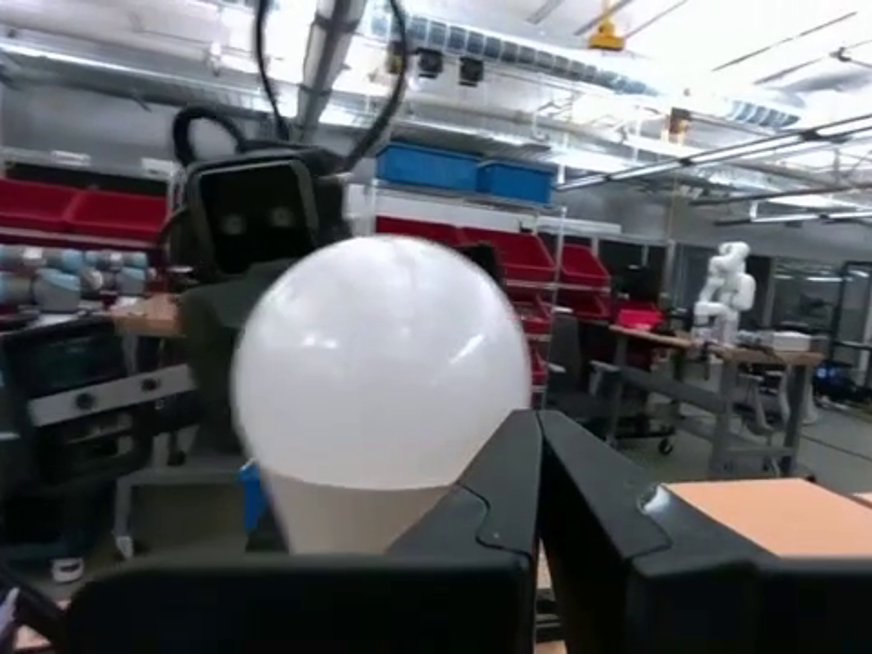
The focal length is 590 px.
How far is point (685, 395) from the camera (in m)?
3.482
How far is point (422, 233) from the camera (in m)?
3.496
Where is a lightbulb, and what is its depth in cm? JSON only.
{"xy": [382, 366], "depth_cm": 10.3}
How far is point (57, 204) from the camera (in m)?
3.526
